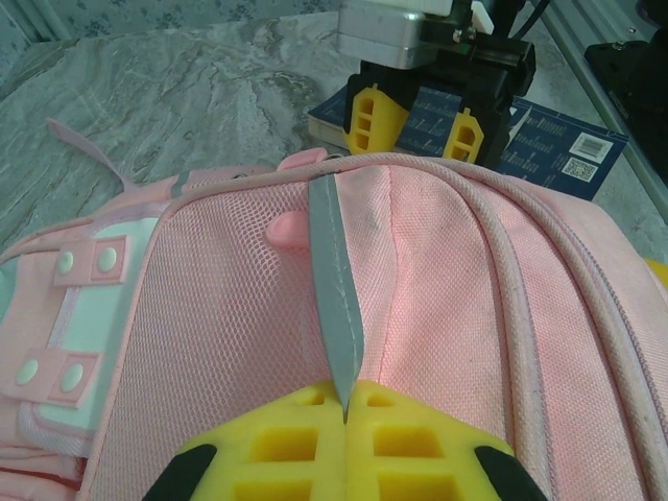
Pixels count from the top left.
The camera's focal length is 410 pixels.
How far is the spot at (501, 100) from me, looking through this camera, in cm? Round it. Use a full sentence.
Along the camera's viewing axis, the spot at (501, 100) is 23 cm out.
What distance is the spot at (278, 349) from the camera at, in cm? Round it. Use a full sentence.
The distance between the lens and the spot at (278, 349) is 12 cm.
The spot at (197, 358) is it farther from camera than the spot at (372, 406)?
yep
